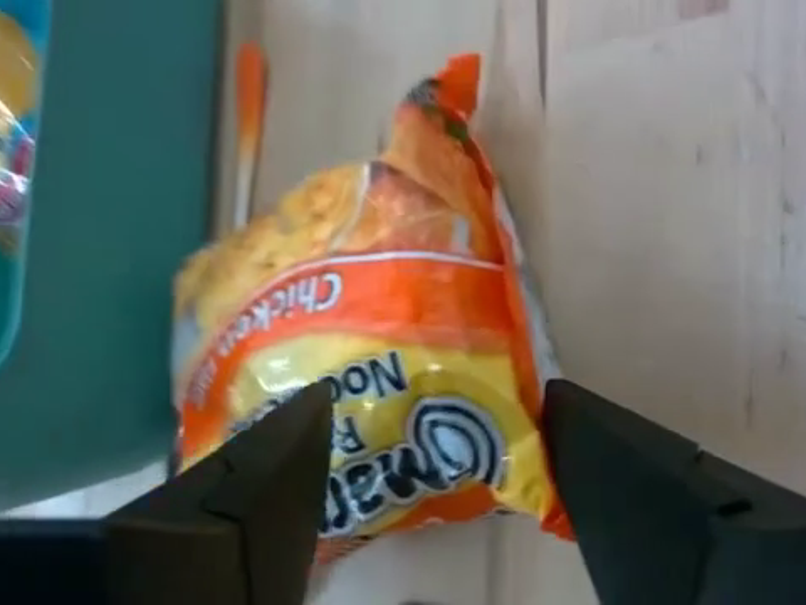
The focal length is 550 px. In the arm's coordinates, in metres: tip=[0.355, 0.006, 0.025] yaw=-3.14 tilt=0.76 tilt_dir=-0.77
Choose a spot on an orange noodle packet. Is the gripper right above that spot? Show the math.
Orange noodle packet: pixel (370, 370)
Where the gripper would land: (439, 402)
Error right in the picture ~ -0.011 m
Error up in the picture ~ 0.006 m
Picture right, in the arm's axes = (cos(yaw), sin(yaw)) = (cos(-3.14), sin(-3.14)) = (-1.000, -0.002)
Picture up, in the arm's axes = (-sin(yaw), cos(yaw)) = (0.002, -1.000)
Move = error right * picture right + error up * picture up = -0.011 * (-1.000, -0.002) + 0.006 * (0.002, -1.000) = (0.011, -0.006) m
New position = tip + move = (0.355, 0.006) + (0.011, -0.006) = (0.366, 0.000) m
Length of the move = sqrt(0.011**2 + (-0.006)**2) = 0.013 m
Lined up (within 0.02 m)? 0.013 < 0.02, so yes
